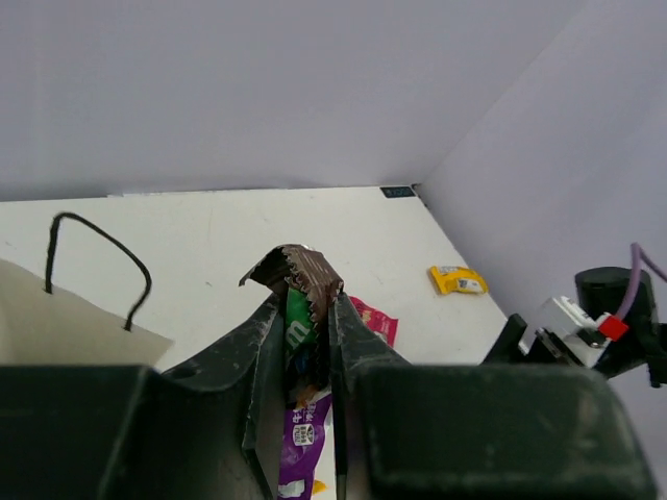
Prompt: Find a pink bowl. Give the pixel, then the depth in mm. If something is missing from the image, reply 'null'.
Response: null

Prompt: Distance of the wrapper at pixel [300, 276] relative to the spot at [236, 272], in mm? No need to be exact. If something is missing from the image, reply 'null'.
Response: 511

